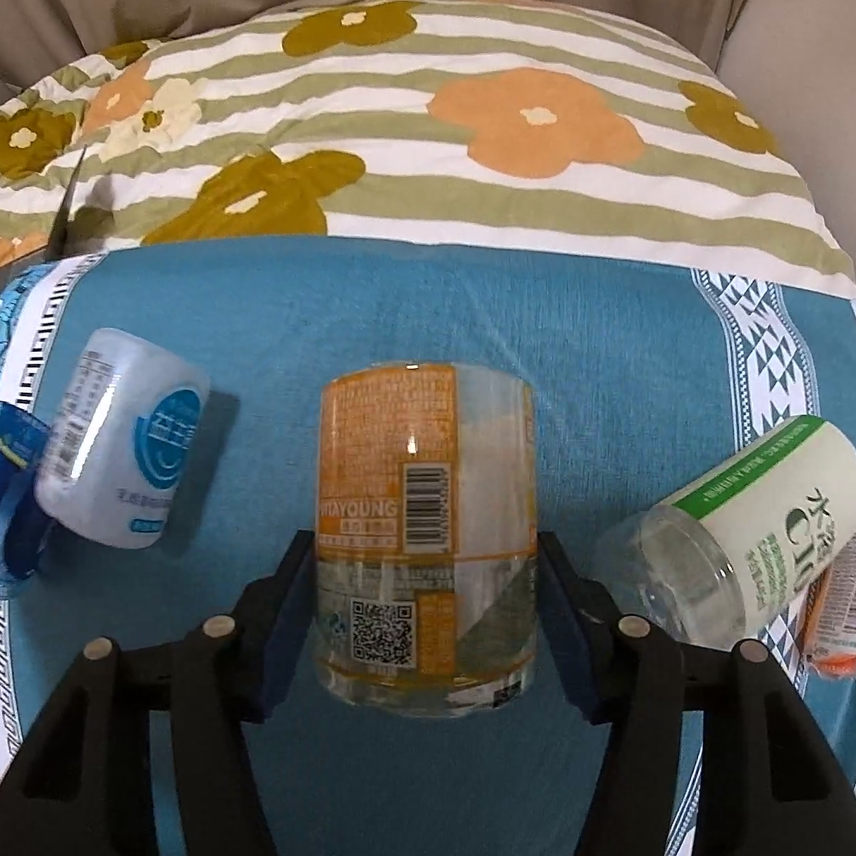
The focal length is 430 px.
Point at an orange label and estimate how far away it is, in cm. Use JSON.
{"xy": [387, 424], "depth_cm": 9.1}
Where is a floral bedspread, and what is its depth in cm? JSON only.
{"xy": [497, 121], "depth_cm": 45.6}
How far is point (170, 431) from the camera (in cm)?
14.3
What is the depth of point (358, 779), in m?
0.137
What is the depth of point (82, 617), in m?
0.157
